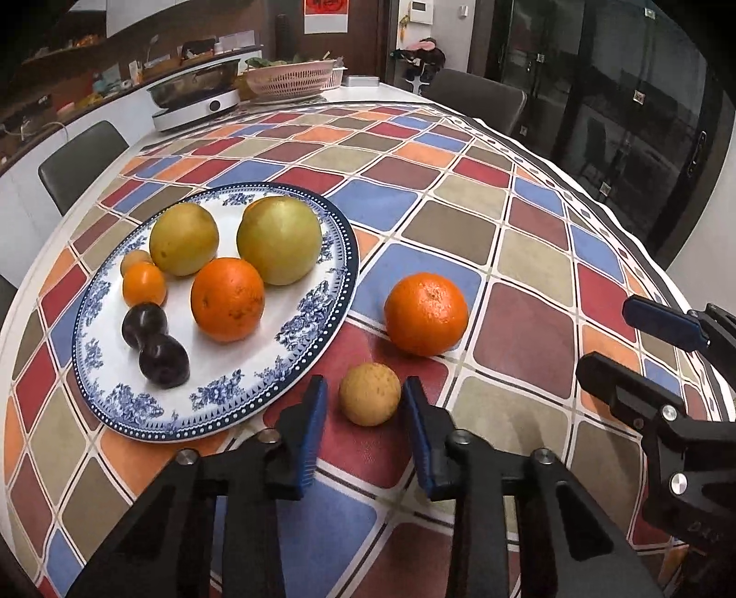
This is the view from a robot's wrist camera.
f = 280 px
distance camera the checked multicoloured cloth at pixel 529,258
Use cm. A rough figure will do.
20 cm

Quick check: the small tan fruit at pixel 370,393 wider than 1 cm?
yes

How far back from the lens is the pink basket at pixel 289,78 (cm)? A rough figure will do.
47 cm

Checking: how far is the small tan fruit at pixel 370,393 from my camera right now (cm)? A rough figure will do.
11 cm

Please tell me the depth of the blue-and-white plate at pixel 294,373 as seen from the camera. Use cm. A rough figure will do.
12 cm

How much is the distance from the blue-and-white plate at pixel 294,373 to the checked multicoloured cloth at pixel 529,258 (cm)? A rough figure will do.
19 cm

